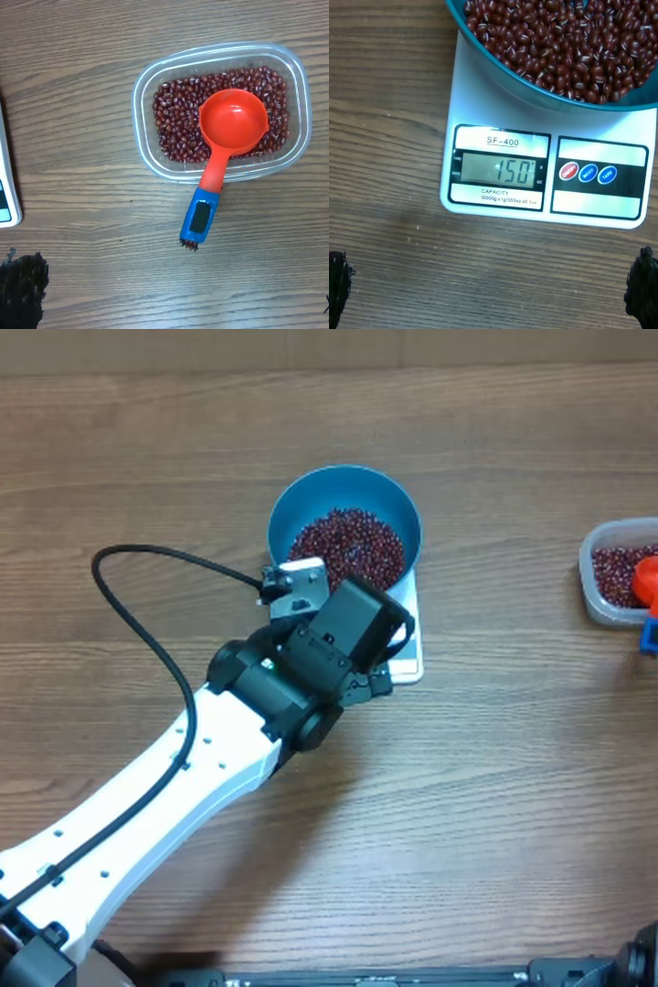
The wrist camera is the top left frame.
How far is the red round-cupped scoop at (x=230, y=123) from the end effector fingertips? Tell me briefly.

About 20.4 centimeters from the red round-cupped scoop at (x=230, y=123).

